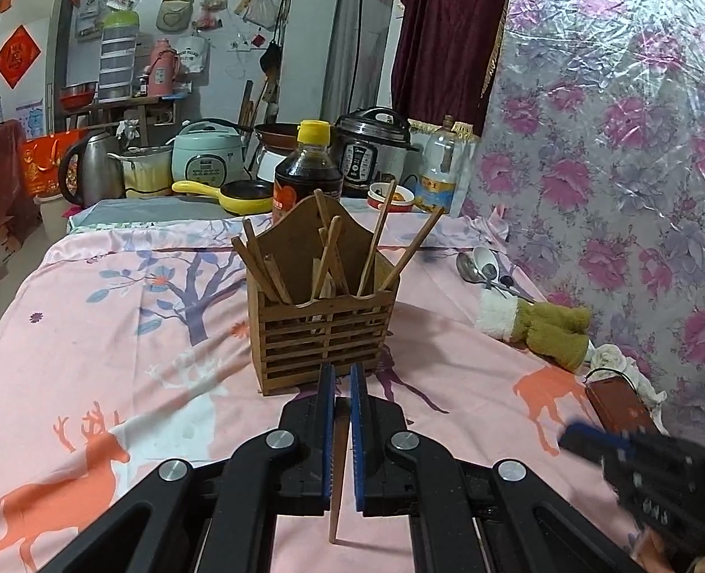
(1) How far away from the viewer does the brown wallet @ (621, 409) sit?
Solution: 34.2 centimetres
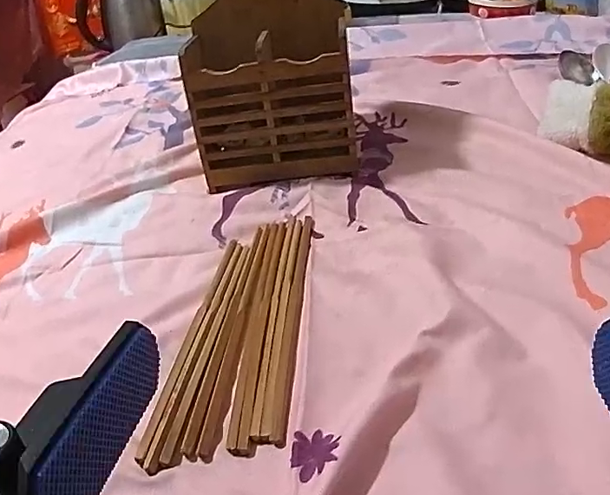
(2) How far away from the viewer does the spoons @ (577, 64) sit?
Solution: 58.4 centimetres
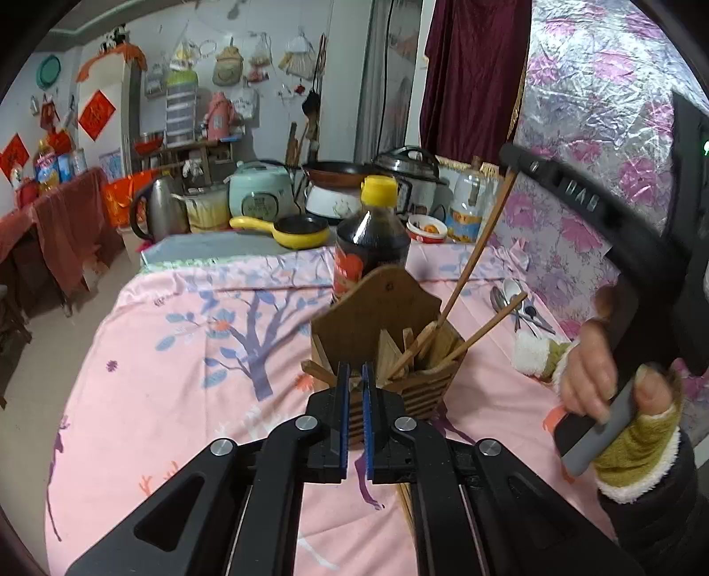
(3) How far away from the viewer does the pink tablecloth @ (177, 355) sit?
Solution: 35.7 centimetres
